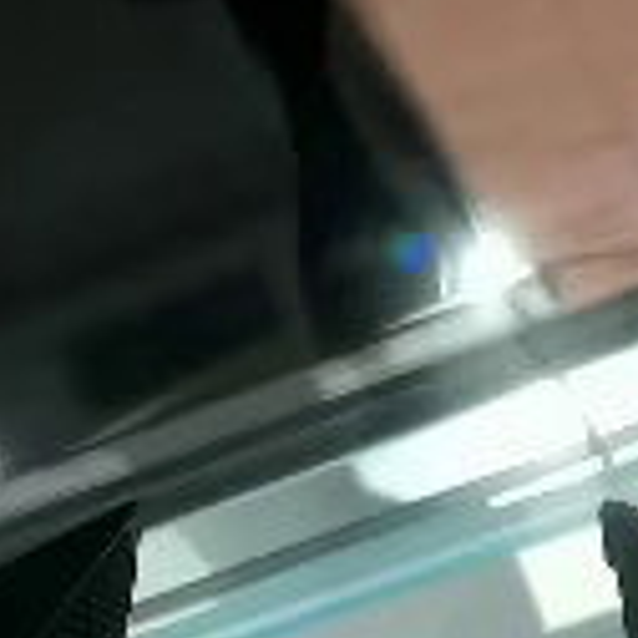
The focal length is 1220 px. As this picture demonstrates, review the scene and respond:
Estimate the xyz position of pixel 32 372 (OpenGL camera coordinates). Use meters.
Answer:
(-0.087, -0.016, -0.371)

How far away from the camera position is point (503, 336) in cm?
37.2

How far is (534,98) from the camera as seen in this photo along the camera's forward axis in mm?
292

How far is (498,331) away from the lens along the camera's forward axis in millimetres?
371

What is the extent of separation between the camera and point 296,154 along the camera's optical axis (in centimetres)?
34.3

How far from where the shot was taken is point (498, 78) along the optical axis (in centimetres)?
29.0

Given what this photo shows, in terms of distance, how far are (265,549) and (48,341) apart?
0.100 meters

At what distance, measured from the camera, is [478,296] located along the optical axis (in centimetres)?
36.6

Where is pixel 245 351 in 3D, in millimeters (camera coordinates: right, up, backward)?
(-22, -10, -371)

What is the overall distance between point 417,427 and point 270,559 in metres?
0.068

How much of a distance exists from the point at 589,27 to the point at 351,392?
141 mm

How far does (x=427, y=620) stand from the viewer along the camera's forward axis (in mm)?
408

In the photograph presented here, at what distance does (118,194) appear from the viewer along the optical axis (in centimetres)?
34.6

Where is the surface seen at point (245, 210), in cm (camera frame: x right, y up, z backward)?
(-2.1, 3.1, -35.0)

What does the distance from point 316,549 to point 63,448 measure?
0.291 feet

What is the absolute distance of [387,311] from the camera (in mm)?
367

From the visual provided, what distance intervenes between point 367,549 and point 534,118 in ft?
0.551

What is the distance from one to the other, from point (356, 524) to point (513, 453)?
0.056m

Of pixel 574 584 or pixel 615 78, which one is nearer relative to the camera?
pixel 615 78
